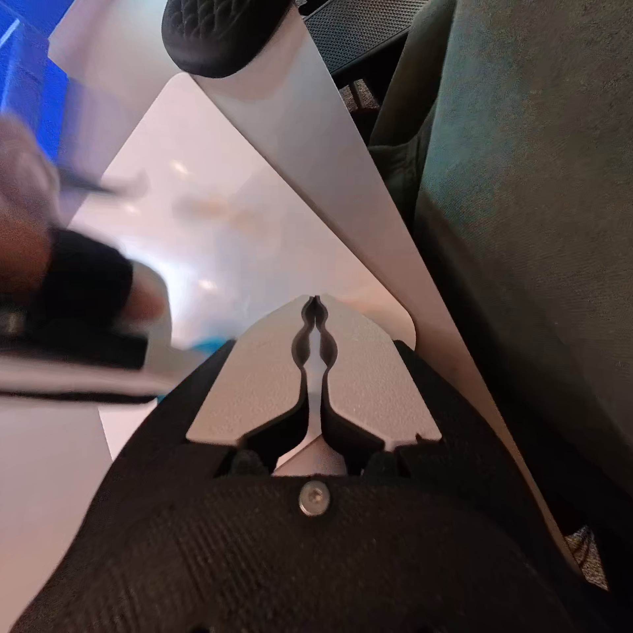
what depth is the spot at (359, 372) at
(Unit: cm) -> 8.3
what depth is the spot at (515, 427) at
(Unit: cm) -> 10.9
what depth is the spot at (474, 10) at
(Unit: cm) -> 10.3
